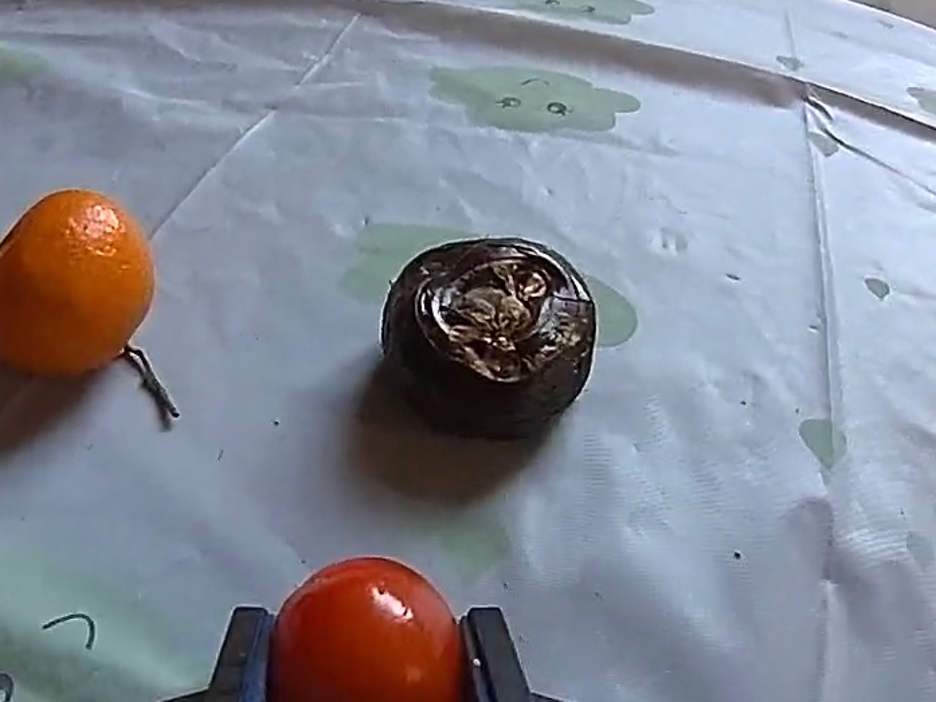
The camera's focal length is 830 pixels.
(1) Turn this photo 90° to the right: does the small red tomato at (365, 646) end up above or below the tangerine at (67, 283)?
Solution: below
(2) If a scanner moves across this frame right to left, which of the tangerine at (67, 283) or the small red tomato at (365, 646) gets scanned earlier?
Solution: the small red tomato
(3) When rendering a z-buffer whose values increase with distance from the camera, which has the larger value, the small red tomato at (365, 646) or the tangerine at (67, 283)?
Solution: the tangerine
